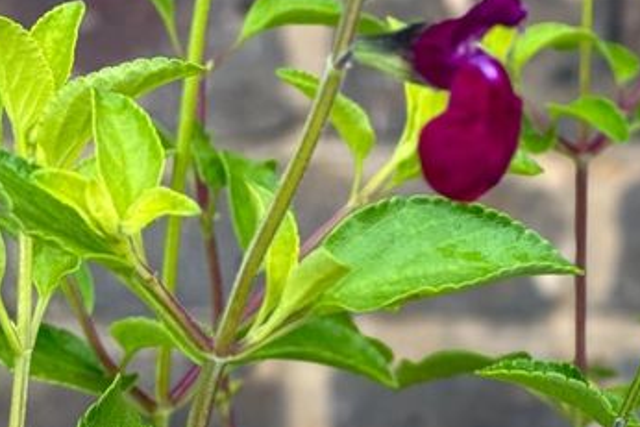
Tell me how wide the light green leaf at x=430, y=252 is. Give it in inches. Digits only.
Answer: 0.6
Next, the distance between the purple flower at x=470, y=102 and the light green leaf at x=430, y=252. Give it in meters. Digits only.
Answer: 0.035
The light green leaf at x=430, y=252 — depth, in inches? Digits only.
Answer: 14.4
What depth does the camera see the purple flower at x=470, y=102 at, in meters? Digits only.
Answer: 0.345
